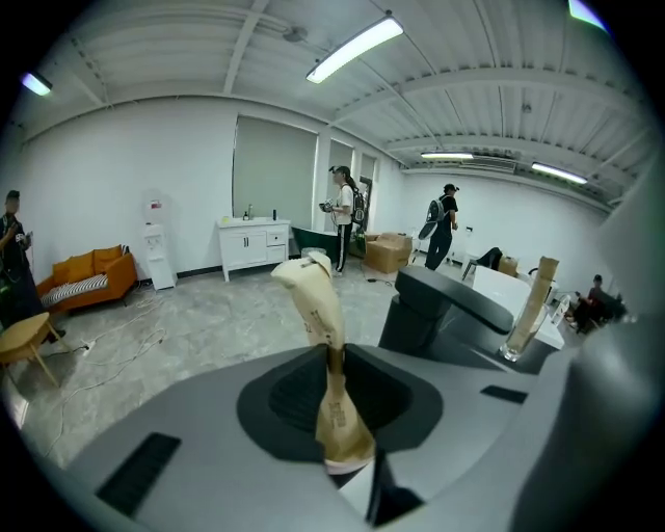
Question: What's the depth of the white cabinet at 250,244 in this frame? In metres, please.
Answer: 2.03 m

Question: Tell which is farther away: pixel 224,237 or pixel 419,136.
Answer: Pixel 419,136

Question: Depth difference? pixel 457,245 vs. pixel 276,303. In metres, please.
Answer: 2.03 m

Question: What's the spatial distance between the white cabinet at 250,244 and pixel 224,237? In metres, please.
Answer: 0.36 m

